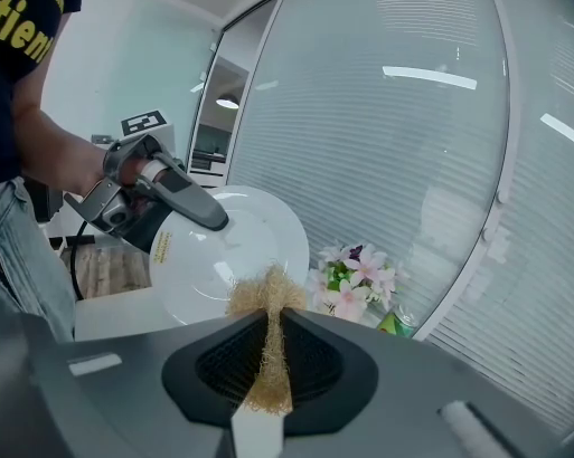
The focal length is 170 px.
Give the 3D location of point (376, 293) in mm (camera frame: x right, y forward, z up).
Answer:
(170, 288, -121)

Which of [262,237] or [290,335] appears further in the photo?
[262,237]

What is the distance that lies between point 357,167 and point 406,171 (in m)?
0.14

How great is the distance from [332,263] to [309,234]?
10.60 inches

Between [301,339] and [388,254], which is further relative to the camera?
[388,254]

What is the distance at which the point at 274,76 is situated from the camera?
64.2cm

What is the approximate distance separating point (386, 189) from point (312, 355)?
48.2 centimetres

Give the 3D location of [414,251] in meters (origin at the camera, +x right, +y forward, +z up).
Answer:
(0.347, 0.397, -0.062)

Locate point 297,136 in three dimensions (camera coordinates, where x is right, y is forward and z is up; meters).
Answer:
(0.042, 0.609, 0.361)

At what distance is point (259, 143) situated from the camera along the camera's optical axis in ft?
2.46

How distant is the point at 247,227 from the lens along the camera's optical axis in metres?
0.17

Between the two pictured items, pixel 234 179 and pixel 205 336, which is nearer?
pixel 205 336

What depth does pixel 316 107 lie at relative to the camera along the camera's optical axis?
1.768ft

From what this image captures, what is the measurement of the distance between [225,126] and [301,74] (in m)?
2.52

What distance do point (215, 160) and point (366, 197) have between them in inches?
76.53

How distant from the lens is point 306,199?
614mm

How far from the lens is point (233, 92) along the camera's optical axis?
214.9 centimetres

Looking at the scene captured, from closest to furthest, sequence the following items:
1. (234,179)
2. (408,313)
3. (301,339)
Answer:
(301,339) < (408,313) < (234,179)

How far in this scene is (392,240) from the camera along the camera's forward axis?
436 millimetres

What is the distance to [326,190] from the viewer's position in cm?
55.8

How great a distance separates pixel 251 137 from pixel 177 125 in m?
1.08

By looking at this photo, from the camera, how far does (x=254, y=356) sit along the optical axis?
0.09 meters

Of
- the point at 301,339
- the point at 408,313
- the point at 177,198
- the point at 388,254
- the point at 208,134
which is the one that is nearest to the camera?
the point at 301,339
